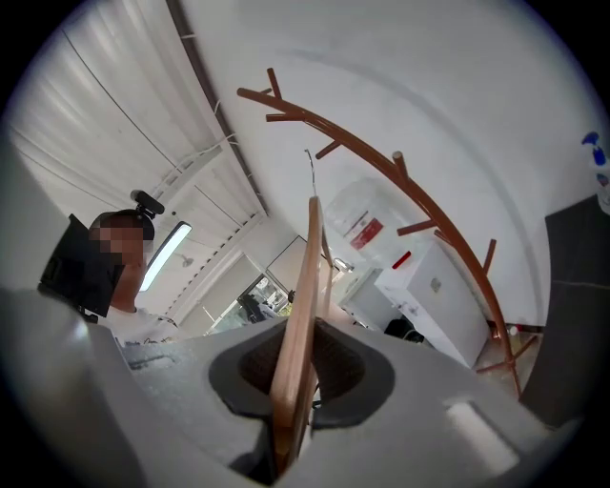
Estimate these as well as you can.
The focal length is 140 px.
Input: depth of pixel x=269, y=272
Measure in m.
Output: 2.64
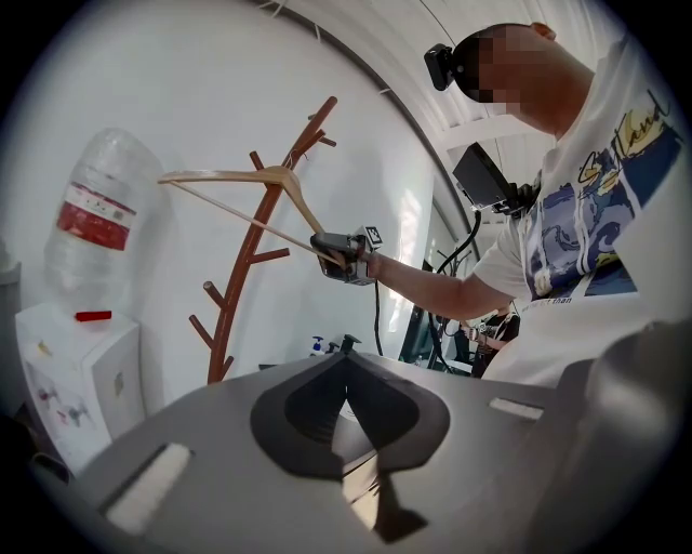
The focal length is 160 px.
Input: depth of pixel x=414, y=351
Measure in m.
Output: 1.92
